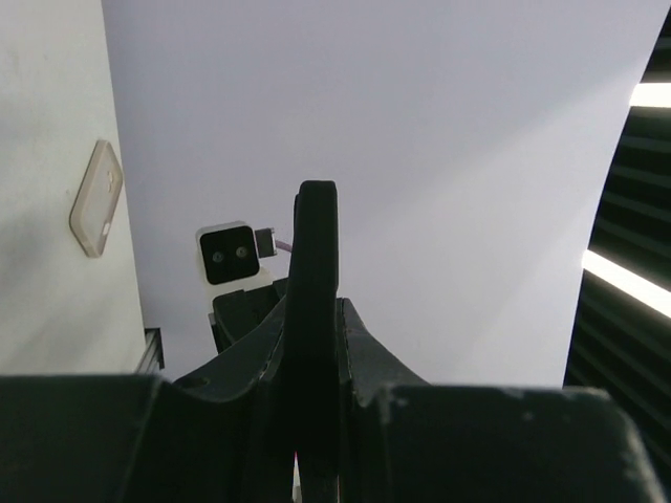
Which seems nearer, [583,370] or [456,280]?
[456,280]

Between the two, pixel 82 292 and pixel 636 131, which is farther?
pixel 636 131

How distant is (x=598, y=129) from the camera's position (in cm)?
80.1

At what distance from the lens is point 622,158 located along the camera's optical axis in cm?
221.9

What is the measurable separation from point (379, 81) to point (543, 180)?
15.52 inches

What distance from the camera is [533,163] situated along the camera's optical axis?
0.803m

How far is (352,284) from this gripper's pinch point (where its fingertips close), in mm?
678

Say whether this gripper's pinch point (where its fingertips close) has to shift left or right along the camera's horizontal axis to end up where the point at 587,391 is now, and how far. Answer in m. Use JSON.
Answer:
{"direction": "right", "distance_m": 0.026}

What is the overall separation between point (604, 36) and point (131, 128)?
2.752 ft

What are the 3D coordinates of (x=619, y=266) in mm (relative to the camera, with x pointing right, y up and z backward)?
(1546, -56, -2205)

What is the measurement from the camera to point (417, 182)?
0.773 metres

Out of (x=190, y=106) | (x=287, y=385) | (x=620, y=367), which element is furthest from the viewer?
(x=620, y=367)

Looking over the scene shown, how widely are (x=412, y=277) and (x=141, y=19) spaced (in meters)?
0.642

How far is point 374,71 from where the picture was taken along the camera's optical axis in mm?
685

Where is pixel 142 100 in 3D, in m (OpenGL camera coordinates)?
(-0.300, 0.245, -0.641)

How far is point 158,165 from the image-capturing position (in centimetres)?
67.9

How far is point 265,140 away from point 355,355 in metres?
0.653

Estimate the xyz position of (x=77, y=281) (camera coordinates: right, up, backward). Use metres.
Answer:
(-0.297, -0.029, -0.473)

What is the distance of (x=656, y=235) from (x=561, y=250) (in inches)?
62.26

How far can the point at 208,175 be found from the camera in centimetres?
69.9

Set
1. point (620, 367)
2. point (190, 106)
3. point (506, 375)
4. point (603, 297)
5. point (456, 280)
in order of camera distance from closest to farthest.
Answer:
point (190, 106) → point (456, 280) → point (506, 375) → point (620, 367) → point (603, 297)

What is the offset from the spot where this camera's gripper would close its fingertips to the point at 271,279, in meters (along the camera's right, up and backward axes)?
(-0.044, -0.001, -0.174)

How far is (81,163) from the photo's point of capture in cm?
48.8

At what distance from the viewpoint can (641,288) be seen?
6.716 feet

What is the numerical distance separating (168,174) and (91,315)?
27.5cm

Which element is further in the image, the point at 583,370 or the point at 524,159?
the point at 583,370

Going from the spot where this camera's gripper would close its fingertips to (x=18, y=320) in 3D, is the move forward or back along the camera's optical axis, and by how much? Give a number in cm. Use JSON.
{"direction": "forward", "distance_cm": 21.2}
